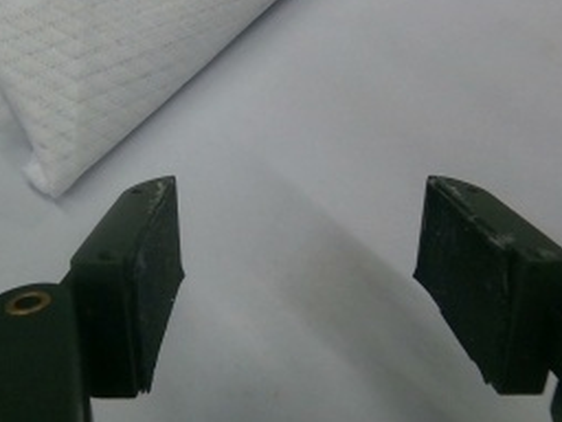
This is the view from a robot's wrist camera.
The extra depth of the surface at <110, 73> over the surface at <139, 383> is 3.0 inches.
Between the surface at <253, 1> and the surface at <152, 220>, the one that lies farther from the camera is the surface at <253, 1>.
The straight-line distance between the surface at <235, 293> and the cloth at <106, 34> is 3.6 inches.
Out of the surface at <235, 293> and the surface at <387, 78>, closest to the camera is the surface at <235, 293>.
By my estimate, the cloth at <106, 34> is 5.8 inches from the camera.
The range from the camera to the surface at <545, 82> is 6.3 inches.
The direct distance between the surface at <110, 73> and the surface at <152, 220> works out to 3.5 inches.
